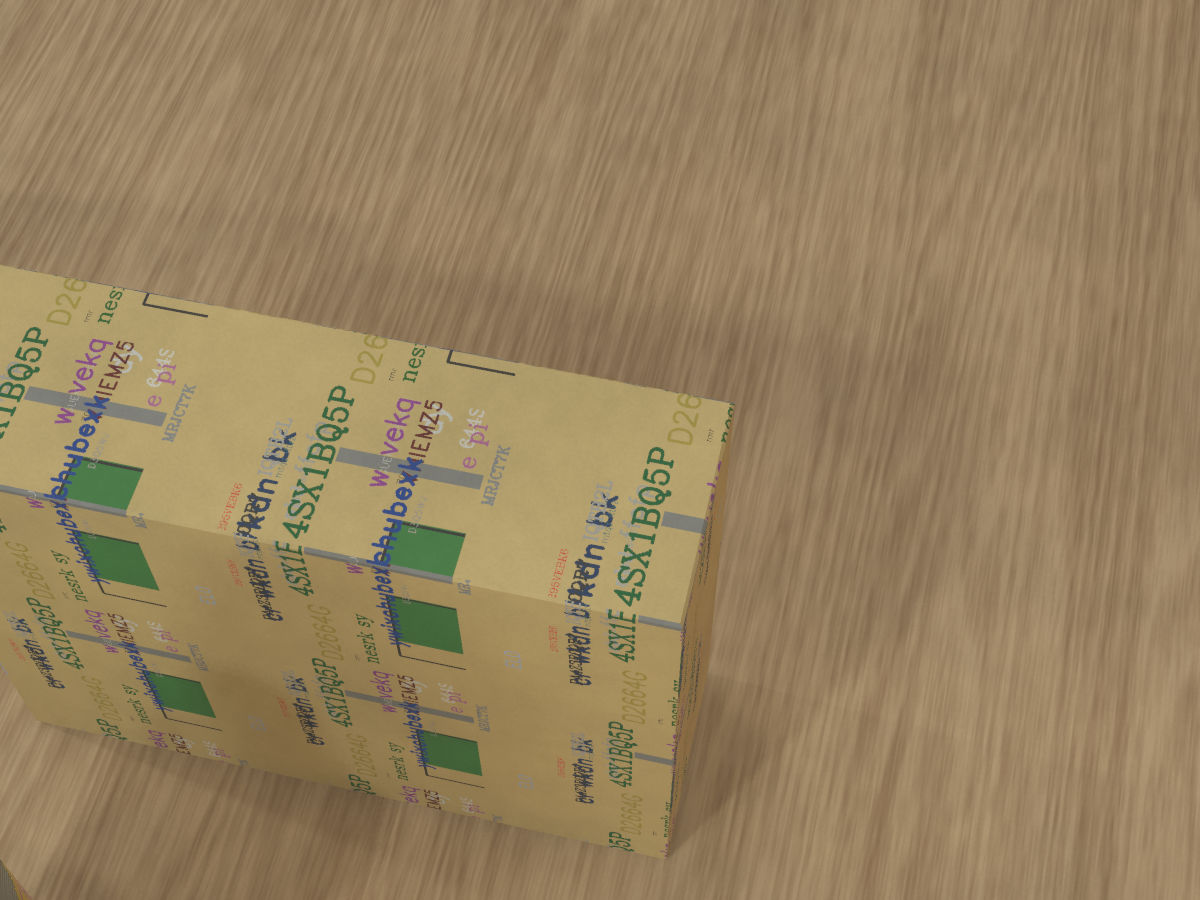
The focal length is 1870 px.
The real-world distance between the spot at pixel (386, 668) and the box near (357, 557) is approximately 5.8 centimeters.
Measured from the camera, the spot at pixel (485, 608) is 44.2 centimeters away.
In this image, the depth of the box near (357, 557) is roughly 43.7 centimeters.
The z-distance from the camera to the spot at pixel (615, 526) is 44.1 centimeters.
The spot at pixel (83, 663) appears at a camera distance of 53.3 centimeters.
